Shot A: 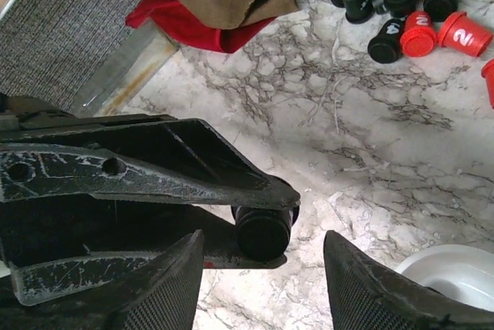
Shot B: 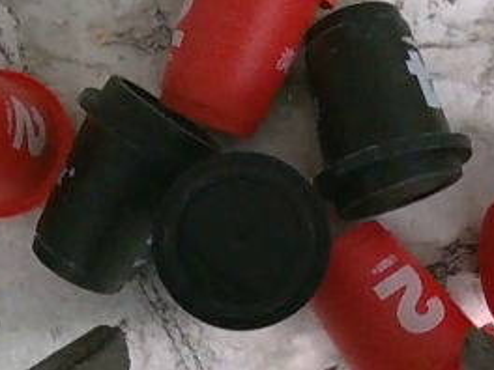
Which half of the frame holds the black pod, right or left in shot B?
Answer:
right
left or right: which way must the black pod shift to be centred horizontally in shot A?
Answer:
left
